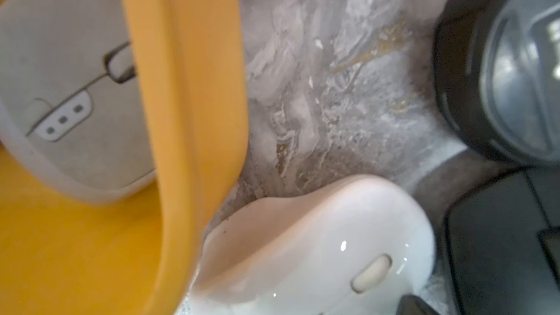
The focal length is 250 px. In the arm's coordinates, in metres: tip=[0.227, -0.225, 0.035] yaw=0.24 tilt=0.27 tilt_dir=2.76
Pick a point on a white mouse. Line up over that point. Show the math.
White mouse: pixel (311, 263)
Where the gripper would land: (278, 306)
Error right in the picture ≈ 0.012 m
Error up in the picture ≈ 0.018 m
Picture right, in the arm's axes = (cos(yaw), sin(yaw)) = (cos(0.24), sin(0.24)) = (0.971, 0.238)
Picture up, in the arm's axes = (-sin(yaw), cos(yaw)) = (-0.238, 0.971)
Move = error right × picture right + error up × picture up = 0.012 × (0.971, 0.238) + 0.018 × (-0.238, 0.971) = (0.007, 0.020) m
New position = tip + move = (0.227, -0.225) + (0.007, 0.020) = (0.234, -0.205) m
Distance to move = √(0.007² + 0.020²) = 0.021 m
Lined up already (within 0.02 m)? 0.021 ≥ 0.02, so no
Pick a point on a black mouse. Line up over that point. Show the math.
Black mouse: pixel (543, 241)
Where the gripper would land: (278, 306)
Error right in the picture ≈ 0.080 m
Error up in the picture ≈ 0.033 m
Picture right, in the arm's axes = (cos(yaw), sin(yaw)) = (cos(0.24), sin(0.24)) = (0.971, 0.238)
Picture up, in the arm's axes = (-sin(yaw), cos(yaw)) = (-0.238, 0.971)
Move = error right × picture right + error up × picture up = 0.080 × (0.971, 0.238) + 0.033 × (-0.238, 0.971) = (0.070, 0.051) m
New position = tip + move = (0.227, -0.225) + (0.070, 0.051) = (0.297, -0.174) m
Distance to move = √(0.070² + 0.051²) = 0.087 m
Lined up already (within 0.02 m)? 0.087 ≥ 0.02, so no
